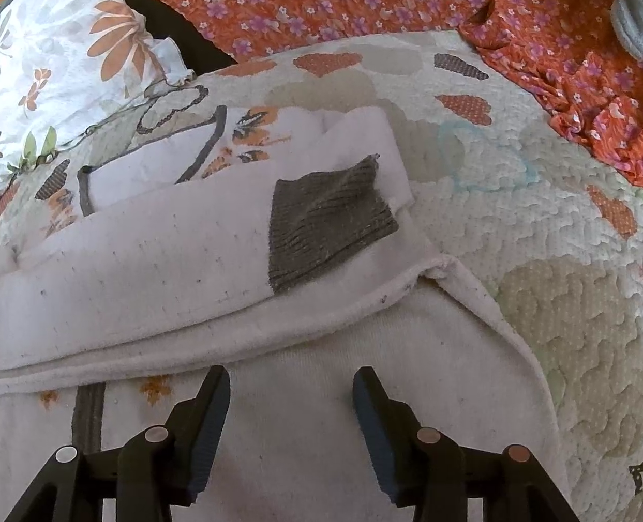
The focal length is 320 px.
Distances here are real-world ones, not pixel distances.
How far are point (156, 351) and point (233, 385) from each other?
4.2cm

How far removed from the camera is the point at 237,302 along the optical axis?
14.8cm

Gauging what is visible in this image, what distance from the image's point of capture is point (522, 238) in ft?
0.582

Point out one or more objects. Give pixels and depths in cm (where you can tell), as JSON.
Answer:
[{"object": "small white garment", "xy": [172, 290], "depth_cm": 15.5}, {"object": "quilted bedspread", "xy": [580, 296]}, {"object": "floral pillow", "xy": [63, 58]}, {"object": "grey ribbed cuff", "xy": [329, 221], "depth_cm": 16.4}]

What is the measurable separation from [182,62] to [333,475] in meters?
0.555

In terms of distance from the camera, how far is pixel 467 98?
11.11 inches

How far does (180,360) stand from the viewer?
0.131 metres

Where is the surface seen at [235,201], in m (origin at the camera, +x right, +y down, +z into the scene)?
(-0.053, -0.038, 0.192)

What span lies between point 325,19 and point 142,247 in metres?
0.477

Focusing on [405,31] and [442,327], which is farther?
[405,31]

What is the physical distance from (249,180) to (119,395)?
15.6 cm

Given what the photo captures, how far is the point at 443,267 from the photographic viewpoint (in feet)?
0.455

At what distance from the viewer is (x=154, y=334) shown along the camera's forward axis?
143mm

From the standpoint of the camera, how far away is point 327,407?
12.7cm

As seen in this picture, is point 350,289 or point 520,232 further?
point 520,232

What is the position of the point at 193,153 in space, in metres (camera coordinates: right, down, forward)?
(-0.110, -0.096, 0.252)

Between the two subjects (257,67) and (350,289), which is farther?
(257,67)

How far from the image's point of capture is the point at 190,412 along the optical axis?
82 millimetres
